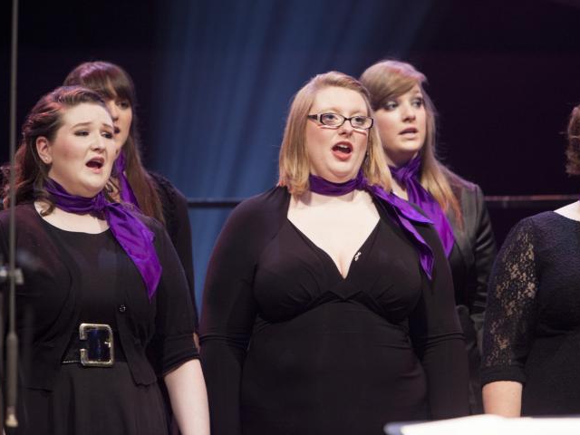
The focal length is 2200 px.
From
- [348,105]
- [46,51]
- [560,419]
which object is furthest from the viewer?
[46,51]

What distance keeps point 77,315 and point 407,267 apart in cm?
116

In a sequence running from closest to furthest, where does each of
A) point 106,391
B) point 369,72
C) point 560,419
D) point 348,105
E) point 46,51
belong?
point 560,419 < point 106,391 < point 348,105 < point 369,72 < point 46,51

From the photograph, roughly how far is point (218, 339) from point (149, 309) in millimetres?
549

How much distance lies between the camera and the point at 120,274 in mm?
5834

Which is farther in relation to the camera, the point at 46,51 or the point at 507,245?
the point at 46,51

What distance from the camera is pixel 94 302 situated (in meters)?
5.67

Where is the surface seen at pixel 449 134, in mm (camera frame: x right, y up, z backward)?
(761, 397, -10543)

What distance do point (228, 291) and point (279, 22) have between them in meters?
4.36

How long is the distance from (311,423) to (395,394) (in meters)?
0.26

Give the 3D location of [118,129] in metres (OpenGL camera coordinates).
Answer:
(-0.58, 0.30, -7.41)

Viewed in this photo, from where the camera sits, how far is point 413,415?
622 cm

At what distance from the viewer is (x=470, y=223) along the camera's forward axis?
305 inches

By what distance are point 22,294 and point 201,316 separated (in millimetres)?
1086

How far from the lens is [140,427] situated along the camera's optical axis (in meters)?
5.71

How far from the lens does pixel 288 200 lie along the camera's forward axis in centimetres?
665

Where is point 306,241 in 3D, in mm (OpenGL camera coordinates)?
(49, -70, -6383)

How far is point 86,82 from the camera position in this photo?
741 centimetres

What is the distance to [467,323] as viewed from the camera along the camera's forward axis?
747cm

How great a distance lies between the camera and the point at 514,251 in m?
6.40

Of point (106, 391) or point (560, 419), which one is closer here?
point (560, 419)

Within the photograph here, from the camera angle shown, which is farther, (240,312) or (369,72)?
(369,72)

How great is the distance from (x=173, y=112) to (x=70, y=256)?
4.62m
